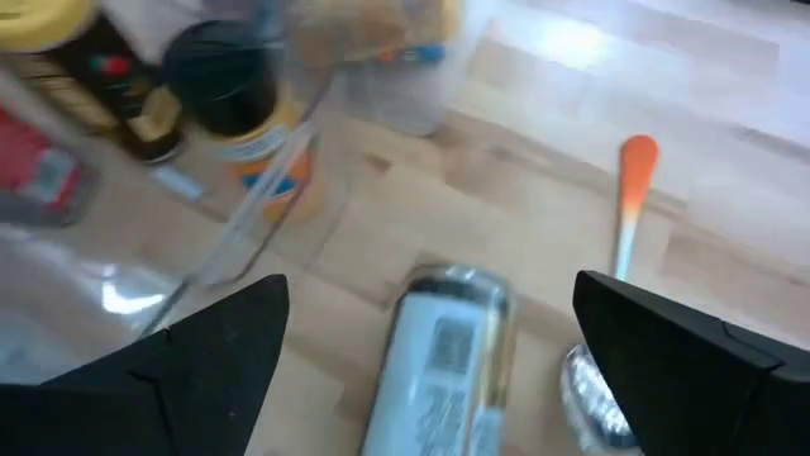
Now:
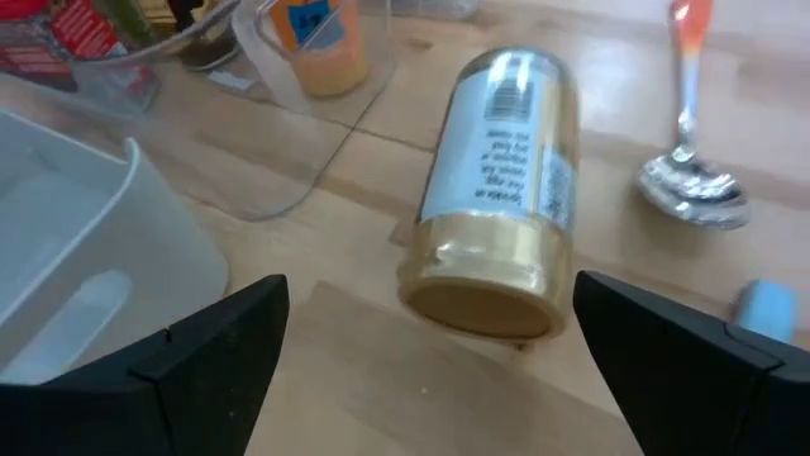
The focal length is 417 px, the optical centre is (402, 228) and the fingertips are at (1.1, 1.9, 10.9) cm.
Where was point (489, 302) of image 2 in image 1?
out of view
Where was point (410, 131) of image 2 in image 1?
[364, 276]
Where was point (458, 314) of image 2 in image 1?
out of view
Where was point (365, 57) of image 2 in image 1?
[322, 181]
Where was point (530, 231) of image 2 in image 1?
out of view
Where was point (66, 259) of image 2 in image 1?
out of view
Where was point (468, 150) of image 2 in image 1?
[406, 409]
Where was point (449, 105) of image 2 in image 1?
[394, 326]
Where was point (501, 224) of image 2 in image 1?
out of view
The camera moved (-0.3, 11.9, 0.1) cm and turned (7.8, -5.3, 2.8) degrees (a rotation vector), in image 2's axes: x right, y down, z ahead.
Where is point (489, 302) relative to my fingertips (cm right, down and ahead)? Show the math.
In image 1: out of view, so can't triangulate
Estimated depth ≈ 13.4 cm
Right of the camera = (x − centre x) × depth / focal length = (489 − 402) × 13.4 / 417 = 2.8 cm
Down from the camera = (y − centre y) × depth / focal length = (302 − 228) × 13.4 / 417 = 2.4 cm
Offset = (right, down, depth) − fingertips = (2.8, 2.4, 13.4) − (1.1, 1.9, 10.9) = (1.7, 0.5, 2.5) cm
Between the fingers? no
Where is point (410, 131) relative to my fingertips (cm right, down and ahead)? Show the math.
In image 1: (364, 276)
Lens distortion: small
Corrected for the turn = (364, 276) rotated by (-7.8, 5.3, -2.8) degrees = (406, 335)
Shift in y = 335 − 131 = 204 px
Pixels from centre = 335 − 228 = 107 px
Depth = (focal length × move down − pixels from centre × move ahead) / shift = (417 × 11.9 − 107 × 0.1) / 204 = (4962.3 − 10.7) / 204 = 4951.6 / 204 = 24.3 cm
Right of the camera = (x − centre x) × depth / focal length = (410 − 402) × 24.3 / 417 = 0.5 cm
Down from the camera = (y − centre y) × depth / focal length = (131 − 228) × 24.3 / 417 = -5.7 cm
Offset = (right, down, depth) − fingertips = (0.5, -5.7, 24.3) − (1.1, 1.9, 10.9) = (-0.6, -7.6, 13.4) cm
Between the fingers? no
